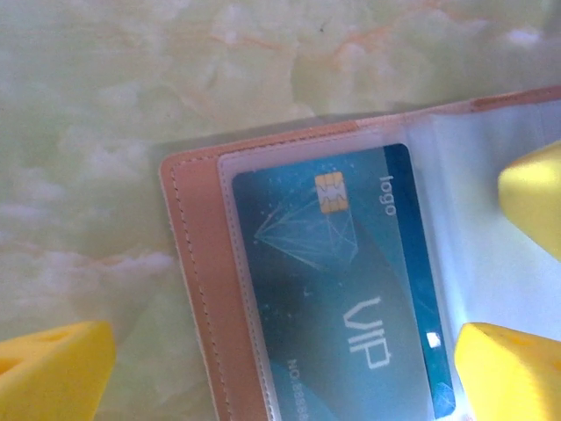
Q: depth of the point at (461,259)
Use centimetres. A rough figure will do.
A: 11 centimetres
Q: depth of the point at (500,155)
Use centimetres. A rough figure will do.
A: 11 centimetres
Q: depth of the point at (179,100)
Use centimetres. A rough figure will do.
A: 10 centimetres
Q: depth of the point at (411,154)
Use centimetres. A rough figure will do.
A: 10 centimetres
